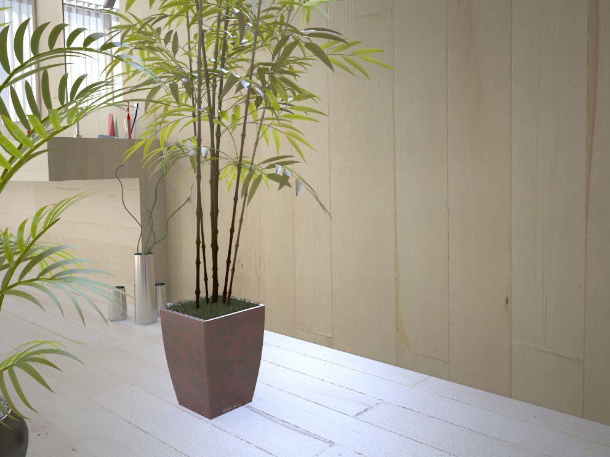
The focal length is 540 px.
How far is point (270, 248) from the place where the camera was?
2.10 meters

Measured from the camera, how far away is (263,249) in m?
2.13

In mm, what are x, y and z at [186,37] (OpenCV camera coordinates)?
(-520, -834, 2343)

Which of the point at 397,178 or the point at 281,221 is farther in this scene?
the point at 281,221

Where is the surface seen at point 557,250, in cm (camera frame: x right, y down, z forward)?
(64, 5, 138)

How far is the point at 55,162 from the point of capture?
2.18 m

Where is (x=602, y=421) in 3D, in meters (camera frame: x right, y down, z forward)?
(0.72, 0.47, 1.35)

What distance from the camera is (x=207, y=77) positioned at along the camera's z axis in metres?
1.38

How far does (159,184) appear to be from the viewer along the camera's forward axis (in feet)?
8.32

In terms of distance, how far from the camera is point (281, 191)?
2.03m

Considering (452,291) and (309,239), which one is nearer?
(452,291)

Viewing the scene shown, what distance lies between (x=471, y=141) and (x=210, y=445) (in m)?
1.03

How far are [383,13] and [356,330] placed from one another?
3.38ft

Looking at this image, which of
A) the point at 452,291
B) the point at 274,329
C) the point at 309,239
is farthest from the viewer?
the point at 274,329

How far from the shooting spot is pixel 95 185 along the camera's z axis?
2743 mm

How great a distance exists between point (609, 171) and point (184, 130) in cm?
172

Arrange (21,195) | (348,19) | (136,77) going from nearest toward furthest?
(348,19) → (136,77) → (21,195)

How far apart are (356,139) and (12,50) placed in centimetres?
298

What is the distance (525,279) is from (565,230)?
167 mm

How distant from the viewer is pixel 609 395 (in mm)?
1334

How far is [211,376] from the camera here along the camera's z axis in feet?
4.53

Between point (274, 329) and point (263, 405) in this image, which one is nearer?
point (263, 405)

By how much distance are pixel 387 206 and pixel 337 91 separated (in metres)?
0.43
